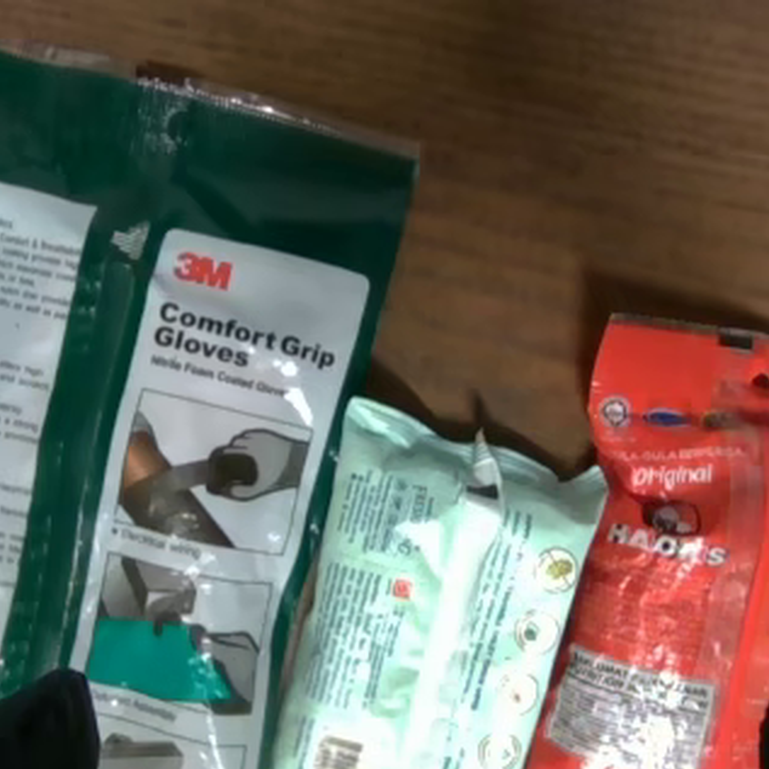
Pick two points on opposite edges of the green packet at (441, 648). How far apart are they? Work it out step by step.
Actual size: about 7.2 cm
Edge pixels: (309, 613), (548, 677)
Apparent size = sqrt((548 - 309)^2 + (677 - 613)^2) = 247 px
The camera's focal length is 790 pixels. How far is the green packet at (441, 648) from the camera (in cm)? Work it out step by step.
Distance = focal length * actual size / apparent size = 790 * 7.2 / 247 = 23.0 cm
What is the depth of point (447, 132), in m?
0.25
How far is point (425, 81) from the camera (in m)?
0.24
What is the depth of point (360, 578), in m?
0.23
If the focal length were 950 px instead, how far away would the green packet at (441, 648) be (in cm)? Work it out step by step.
Distance = focal length * actual size / apparent size = 950 * 7.2 / 247 = 27.7 cm
